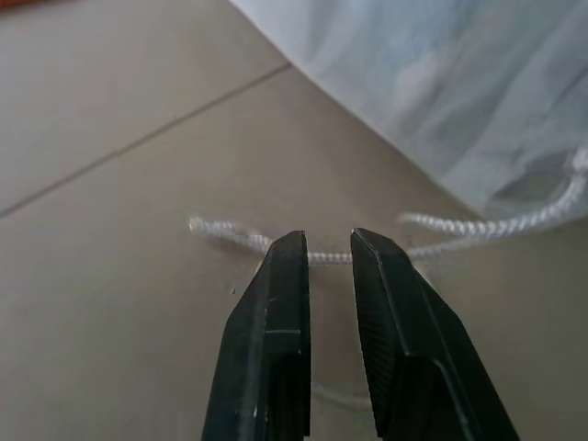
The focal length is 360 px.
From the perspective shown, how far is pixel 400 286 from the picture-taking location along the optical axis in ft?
0.22

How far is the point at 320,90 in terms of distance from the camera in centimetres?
21.5

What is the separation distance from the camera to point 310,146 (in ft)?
0.62

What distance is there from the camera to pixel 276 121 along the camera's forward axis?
0.651ft

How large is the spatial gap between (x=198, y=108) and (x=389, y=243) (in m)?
0.15

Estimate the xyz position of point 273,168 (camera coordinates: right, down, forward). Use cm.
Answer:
(-0.9, -2.7, 17.7)

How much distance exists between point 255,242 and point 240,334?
87 millimetres

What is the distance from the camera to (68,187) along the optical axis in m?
0.16

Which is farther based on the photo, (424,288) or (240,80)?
(240,80)

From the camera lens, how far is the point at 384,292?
2.65 inches

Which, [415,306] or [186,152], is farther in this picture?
[186,152]

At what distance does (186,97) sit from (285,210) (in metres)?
0.10

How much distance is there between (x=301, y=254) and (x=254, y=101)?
151mm

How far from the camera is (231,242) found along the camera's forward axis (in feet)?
0.49

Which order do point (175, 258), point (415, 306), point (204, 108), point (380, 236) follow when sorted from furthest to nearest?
point (204, 108), point (175, 258), point (380, 236), point (415, 306)

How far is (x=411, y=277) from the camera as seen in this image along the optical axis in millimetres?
71

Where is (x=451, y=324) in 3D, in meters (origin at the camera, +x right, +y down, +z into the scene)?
(0.028, 0.018, 0.063)
